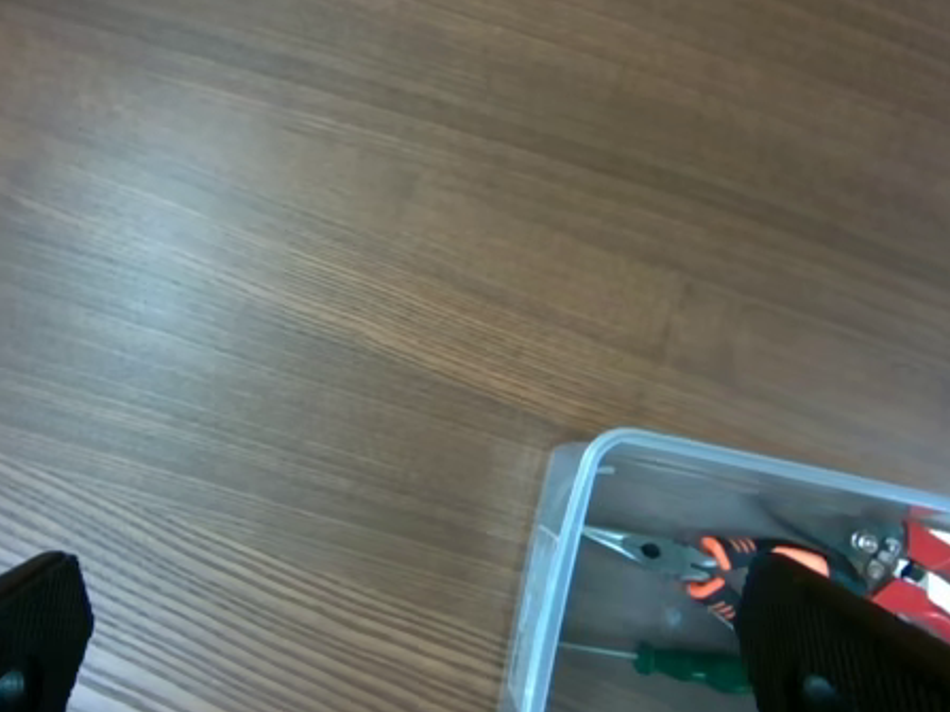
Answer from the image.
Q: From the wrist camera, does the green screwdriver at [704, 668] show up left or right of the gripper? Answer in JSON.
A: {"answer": "right"}
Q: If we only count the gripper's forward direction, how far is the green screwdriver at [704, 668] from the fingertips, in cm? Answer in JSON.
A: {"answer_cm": 18.2}
